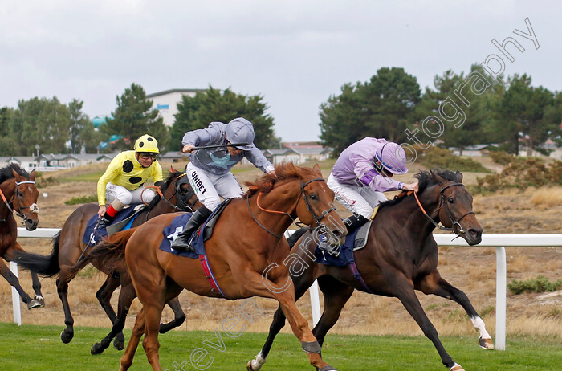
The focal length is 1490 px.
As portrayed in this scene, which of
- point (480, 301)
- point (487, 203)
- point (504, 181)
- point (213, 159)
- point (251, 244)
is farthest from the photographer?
point (504, 181)

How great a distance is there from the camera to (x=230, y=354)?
1396 cm

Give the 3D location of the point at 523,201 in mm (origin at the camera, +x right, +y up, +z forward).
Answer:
(7156, -461, 43935)

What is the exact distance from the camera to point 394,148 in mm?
13219

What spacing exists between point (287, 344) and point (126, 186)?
2.72 m

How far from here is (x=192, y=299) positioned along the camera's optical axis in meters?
25.0

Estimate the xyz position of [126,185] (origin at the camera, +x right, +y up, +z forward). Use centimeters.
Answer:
(-172, 0, 1662)

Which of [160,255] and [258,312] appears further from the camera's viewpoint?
[258,312]

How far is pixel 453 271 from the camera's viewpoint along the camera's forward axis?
26174mm

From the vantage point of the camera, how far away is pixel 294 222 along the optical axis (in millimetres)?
10819

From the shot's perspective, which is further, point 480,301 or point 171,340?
point 480,301

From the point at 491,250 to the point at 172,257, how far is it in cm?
1862

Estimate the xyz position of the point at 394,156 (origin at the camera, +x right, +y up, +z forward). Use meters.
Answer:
(1.00, 0.26, 13.12)

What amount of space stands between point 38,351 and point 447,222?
4647mm

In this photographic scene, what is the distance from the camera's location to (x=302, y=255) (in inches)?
506

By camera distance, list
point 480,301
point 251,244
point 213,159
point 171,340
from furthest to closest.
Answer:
point 480,301
point 171,340
point 213,159
point 251,244

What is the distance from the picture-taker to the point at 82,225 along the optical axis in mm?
17378

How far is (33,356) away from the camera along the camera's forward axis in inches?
540

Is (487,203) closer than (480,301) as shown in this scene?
No

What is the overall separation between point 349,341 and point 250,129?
3.81 meters

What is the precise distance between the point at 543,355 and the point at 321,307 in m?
10.9

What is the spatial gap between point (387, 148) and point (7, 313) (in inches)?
462

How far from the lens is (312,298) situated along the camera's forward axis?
15.7m
